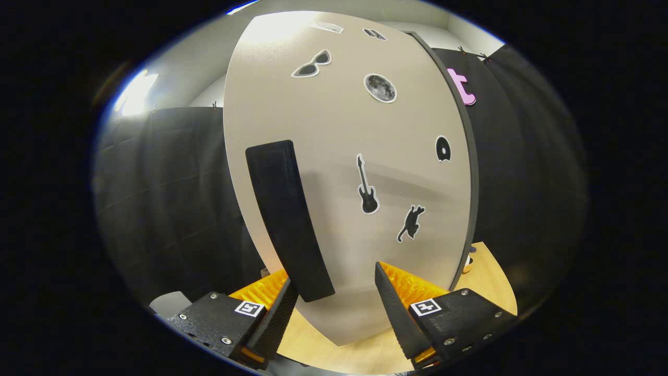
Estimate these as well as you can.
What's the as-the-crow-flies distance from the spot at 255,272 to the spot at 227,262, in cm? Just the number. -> 22
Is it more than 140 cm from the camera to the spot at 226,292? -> no
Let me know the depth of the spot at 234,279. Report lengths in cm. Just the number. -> 90
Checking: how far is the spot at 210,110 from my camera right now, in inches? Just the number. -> 32
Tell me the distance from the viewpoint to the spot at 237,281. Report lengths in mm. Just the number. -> 915
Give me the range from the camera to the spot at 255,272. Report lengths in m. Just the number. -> 0.99
